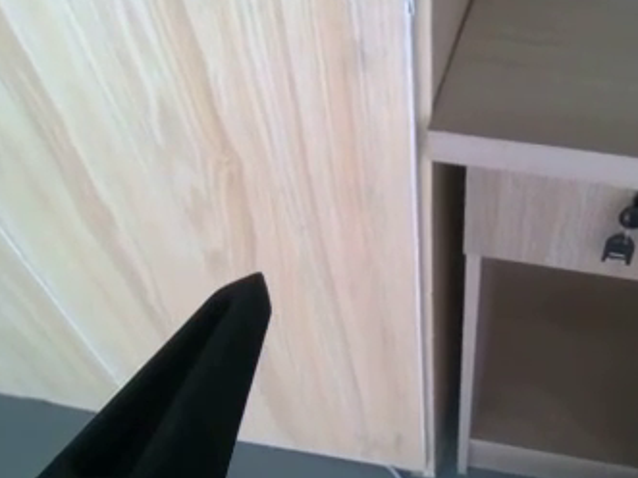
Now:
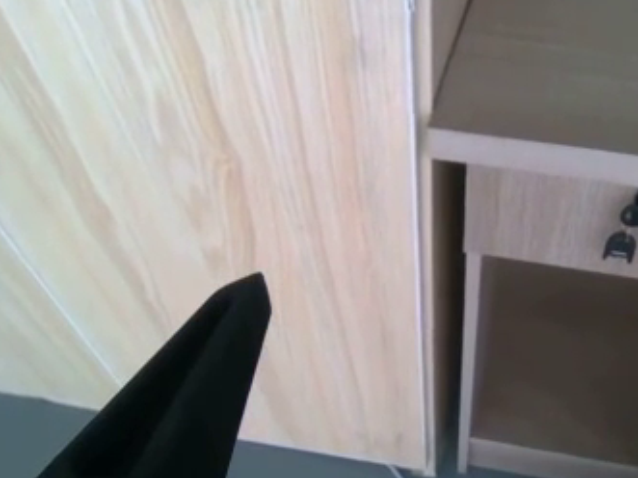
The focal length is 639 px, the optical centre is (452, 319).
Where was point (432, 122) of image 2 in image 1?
[432, 125]
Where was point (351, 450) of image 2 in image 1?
[351, 451]
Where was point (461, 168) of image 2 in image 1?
[461, 170]
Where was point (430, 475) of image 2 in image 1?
[430, 476]
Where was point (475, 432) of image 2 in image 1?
[474, 434]
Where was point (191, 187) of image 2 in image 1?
[192, 189]
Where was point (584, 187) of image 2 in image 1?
[583, 190]
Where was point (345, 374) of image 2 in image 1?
[345, 376]
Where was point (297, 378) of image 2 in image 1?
[297, 380]
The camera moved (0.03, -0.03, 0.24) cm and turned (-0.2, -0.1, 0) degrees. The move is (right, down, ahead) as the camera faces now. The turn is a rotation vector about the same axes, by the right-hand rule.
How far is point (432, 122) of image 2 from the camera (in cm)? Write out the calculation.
Match in image 1: (432, 125)
Lens distortion: small
With the camera's turn undone = (432, 125) rotated by (0.2, 0.1, 0) degrees = (433, 123)
Parallax in x = 433 - 432 = 1 px, too small to triangulate
Estimated depth: about 46.2 cm
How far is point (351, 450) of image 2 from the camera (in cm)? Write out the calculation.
Match in image 1: (351, 451)
Lens distortion: small
With the camera's turn undone = (351, 451) rotated by (0.2, 0.1, 0) degrees = (352, 449)
Parallax in x = 352 - 351 = 1 px, too small to triangulate
Estimated depth: about 88.4 cm
